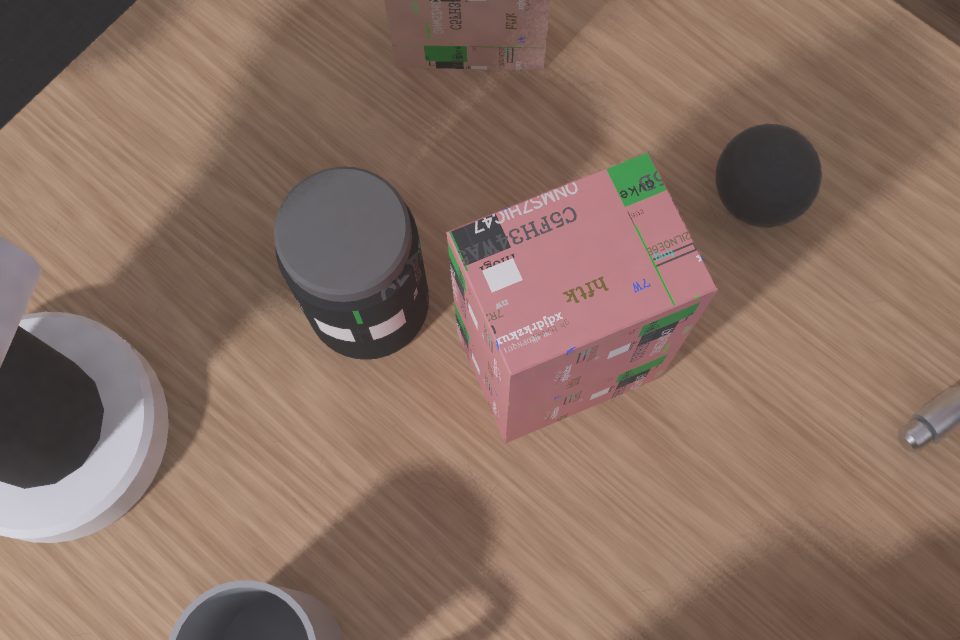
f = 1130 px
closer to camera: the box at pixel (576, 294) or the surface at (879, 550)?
the box at pixel (576, 294)
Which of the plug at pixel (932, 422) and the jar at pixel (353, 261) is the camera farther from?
the plug
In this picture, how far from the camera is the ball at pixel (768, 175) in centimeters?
59.1cm
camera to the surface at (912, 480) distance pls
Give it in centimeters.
60.1cm
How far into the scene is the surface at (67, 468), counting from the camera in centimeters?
56.2cm
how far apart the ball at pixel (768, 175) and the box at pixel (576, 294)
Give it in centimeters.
18.6cm
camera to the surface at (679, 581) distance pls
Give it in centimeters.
58.8cm
